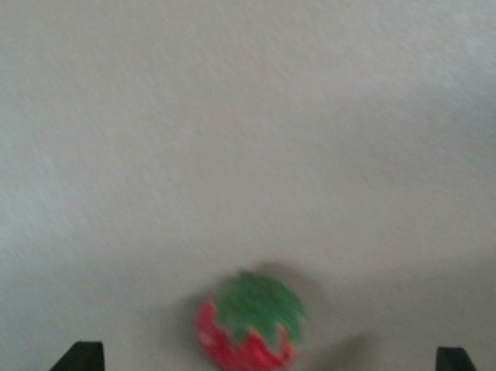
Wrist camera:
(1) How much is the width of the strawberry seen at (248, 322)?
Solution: Around 1.2 in.
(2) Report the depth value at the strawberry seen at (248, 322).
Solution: Around 6.7 in.
